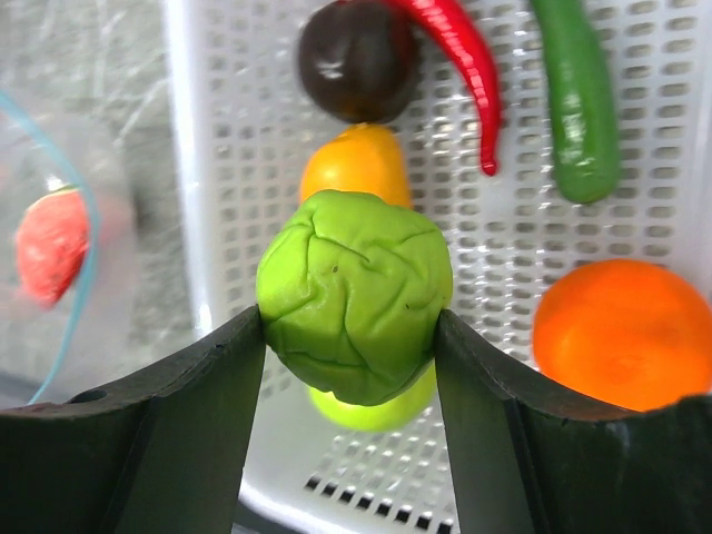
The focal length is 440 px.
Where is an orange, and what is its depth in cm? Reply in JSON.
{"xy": [362, 161], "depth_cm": 21.6}
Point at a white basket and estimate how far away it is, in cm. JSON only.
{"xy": [317, 477], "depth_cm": 24.7}
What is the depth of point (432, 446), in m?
0.248
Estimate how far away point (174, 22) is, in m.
0.196
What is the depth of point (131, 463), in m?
0.064
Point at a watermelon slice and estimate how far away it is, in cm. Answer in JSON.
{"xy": [52, 233], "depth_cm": 37.6}
